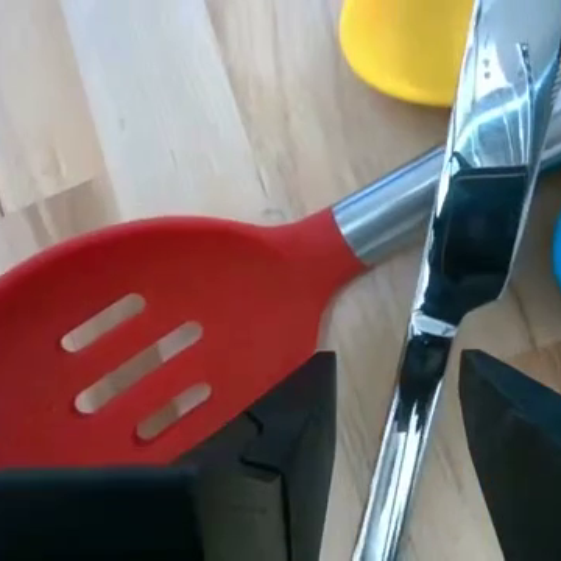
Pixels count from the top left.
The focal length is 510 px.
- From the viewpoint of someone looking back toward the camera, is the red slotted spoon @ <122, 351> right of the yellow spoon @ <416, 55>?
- yes
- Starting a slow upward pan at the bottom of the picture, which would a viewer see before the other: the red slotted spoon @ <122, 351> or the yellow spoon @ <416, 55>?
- the red slotted spoon
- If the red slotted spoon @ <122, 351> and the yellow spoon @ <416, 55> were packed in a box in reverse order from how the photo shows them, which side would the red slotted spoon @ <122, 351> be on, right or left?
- right
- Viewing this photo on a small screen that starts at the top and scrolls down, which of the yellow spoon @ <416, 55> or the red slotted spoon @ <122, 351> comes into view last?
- the red slotted spoon
